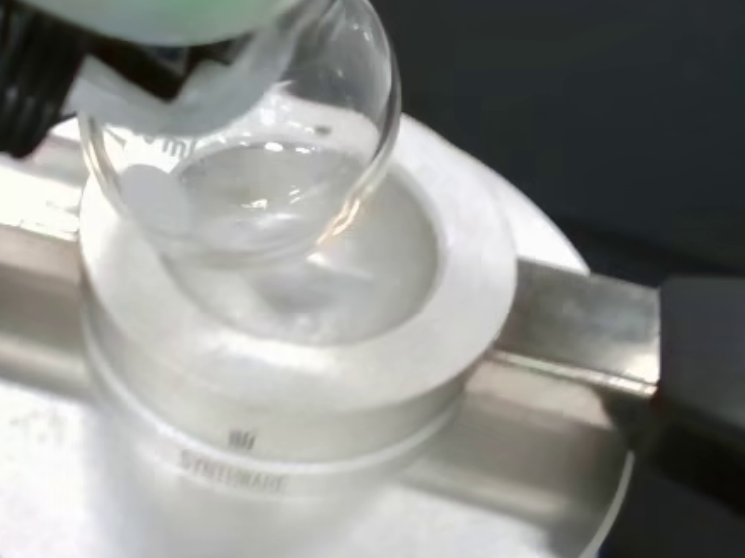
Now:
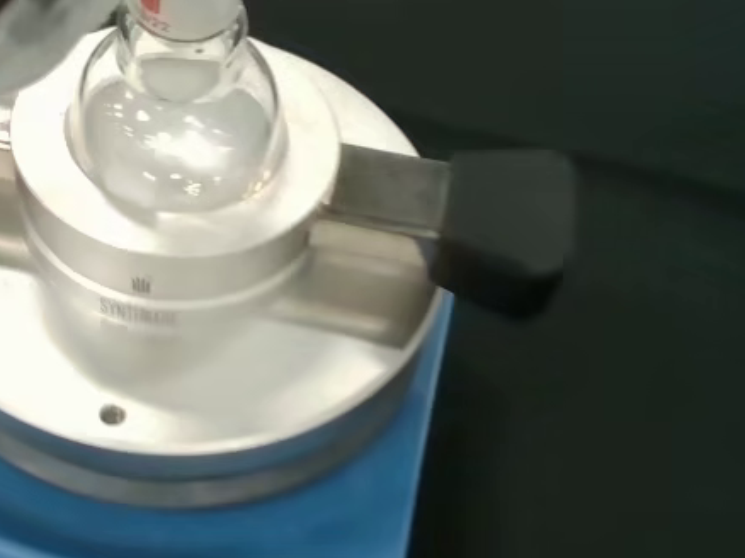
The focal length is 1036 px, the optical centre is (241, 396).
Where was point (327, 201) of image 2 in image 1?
[497, 337]
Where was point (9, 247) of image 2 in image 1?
[62, 367]
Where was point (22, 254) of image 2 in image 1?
[79, 378]
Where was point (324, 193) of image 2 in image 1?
[498, 329]
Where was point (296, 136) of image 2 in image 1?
[458, 246]
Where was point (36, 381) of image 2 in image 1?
out of view
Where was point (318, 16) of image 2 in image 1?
[419, 90]
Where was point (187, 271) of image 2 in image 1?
[308, 426]
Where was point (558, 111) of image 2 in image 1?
[697, 217]
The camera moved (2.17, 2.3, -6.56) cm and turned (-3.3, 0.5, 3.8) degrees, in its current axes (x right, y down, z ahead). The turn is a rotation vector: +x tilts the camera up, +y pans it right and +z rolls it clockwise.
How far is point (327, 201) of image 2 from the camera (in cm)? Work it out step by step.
Match in image 1: (497, 337)
Lens distortion: small
Corrected for the turn = (497, 337) rotated by (3.3, -0.5, -3.8) degrees = (482, 260)
Shift in x = 482 − 327 = 155 px
Pixels from centre = 482 − 241 = 241 px
Depth = (focal length × move right − pixels from centre × move ahead) / shift = (1036 × 2.17 − 241 × (-6.56)) / 155 = (2248.12 − (-1580.96)) / 155 = 3829.08 / 155 = 24.7 cm
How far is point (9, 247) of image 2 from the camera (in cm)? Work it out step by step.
Match in image 1: (62, 367)
Lens distortion: small
Corrected for the turn = (62, 367) rotated by (3.3, -0.5, -3.8) degrees = (49, 319)
Shift in y = 319 − 247 = 72 px
Pixels from centre = 319 − 396 = -77 px
Depth = (focal length × move down − pixels from centre × move ahead) / shift = (1036 × 2.3 − (-77) × (-6.56)) / 72 = (2382.8 − 505.12) / 72 = 1877.68 / 72 = 26.1 cm
